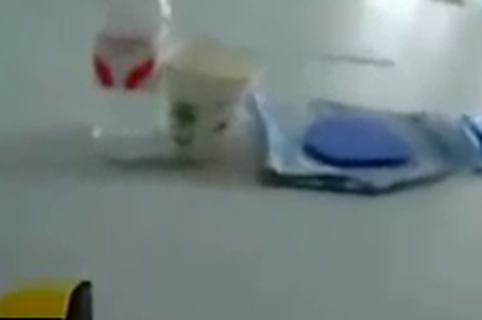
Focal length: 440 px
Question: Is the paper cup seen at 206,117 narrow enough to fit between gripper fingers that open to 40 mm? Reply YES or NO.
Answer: NO

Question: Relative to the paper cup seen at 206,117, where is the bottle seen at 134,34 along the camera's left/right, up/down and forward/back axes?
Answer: Left: 43 mm, up: 58 mm, back: 45 mm

